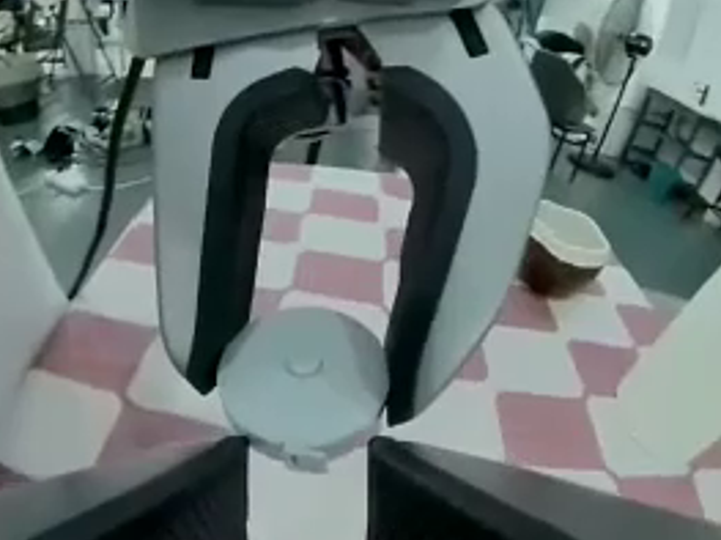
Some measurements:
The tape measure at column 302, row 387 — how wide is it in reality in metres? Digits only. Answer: 0.049
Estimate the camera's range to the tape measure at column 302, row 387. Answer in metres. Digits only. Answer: 0.121
